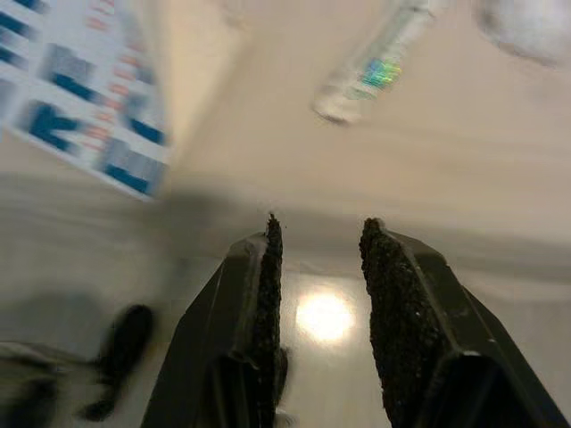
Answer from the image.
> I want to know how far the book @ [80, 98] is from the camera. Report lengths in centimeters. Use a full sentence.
The distance between the lens and the book @ [80, 98] is 22.9 cm.
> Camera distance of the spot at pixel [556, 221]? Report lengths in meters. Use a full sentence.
The distance from the camera to the spot at pixel [556, 221] is 0.247 m.
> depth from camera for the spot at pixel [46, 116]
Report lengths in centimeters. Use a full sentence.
Along the camera's viewing axis, the spot at pixel [46, 116] is 23.1 cm out.
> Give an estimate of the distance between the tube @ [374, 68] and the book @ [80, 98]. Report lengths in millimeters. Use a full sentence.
A straight line from the tube @ [374, 68] to the book @ [80, 98] would be 191 mm long.
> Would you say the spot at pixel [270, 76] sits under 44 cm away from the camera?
Yep
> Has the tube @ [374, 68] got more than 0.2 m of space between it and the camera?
Yep
